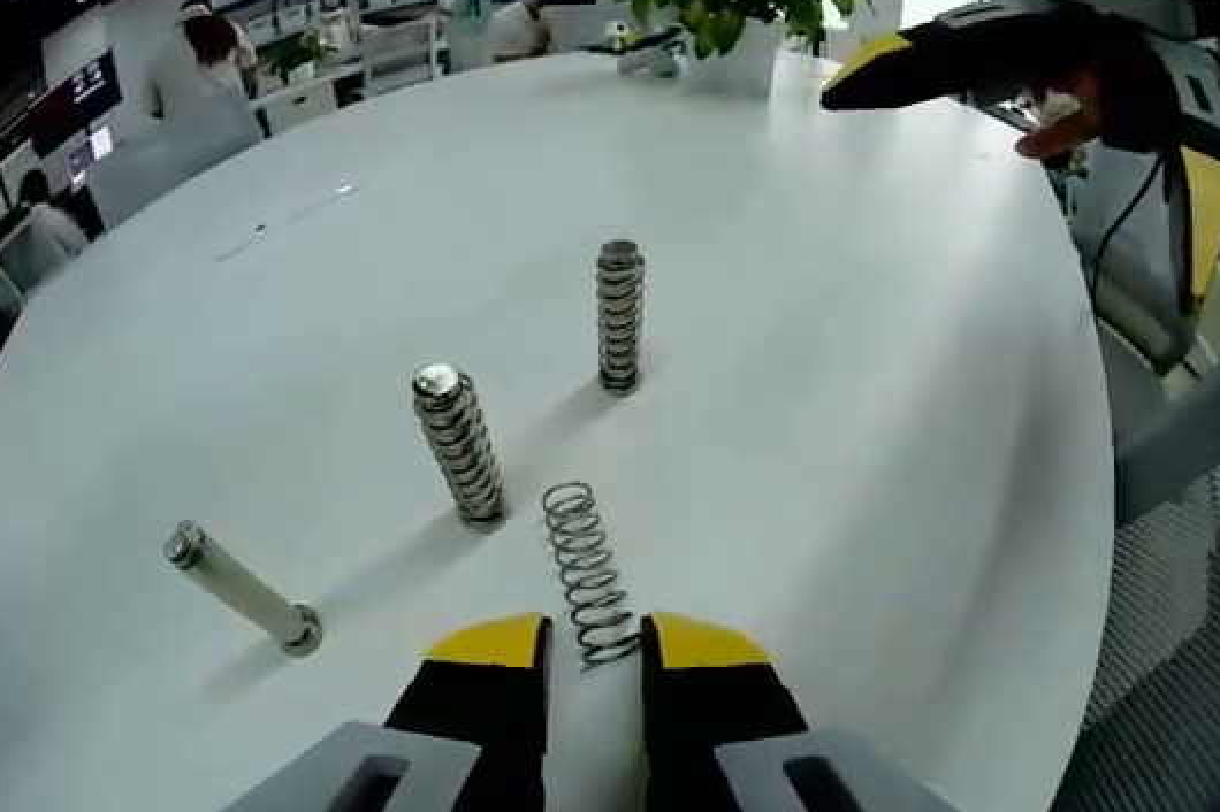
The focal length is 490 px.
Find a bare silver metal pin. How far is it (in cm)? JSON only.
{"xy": [240, 587], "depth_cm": 8.7}
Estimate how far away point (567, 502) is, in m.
0.152
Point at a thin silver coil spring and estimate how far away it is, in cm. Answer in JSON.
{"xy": [588, 562], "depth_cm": 13.8}
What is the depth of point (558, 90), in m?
0.636
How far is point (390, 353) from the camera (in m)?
0.207
